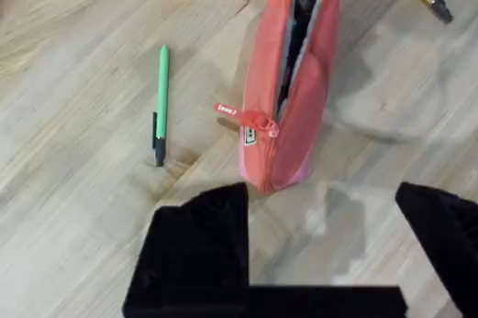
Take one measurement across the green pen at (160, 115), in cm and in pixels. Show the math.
Real size ≈ 14.5 cm
Edges: (158, 166), (163, 45)
Size in pixels = √((163 - 158)² + (166 - 45)²) = 121 px
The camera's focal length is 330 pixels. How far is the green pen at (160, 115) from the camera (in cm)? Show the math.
Depth = focal length · real size / size in pixels = 330 · 14.5 / 121 = 39.5 cm
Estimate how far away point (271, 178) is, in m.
0.331
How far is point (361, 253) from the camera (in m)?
0.384
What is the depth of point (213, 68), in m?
0.404
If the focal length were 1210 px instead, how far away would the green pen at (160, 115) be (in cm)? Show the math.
Depth = focal length · real size / size in pixels = 1210 · 14.5 / 121 = 145.0 cm
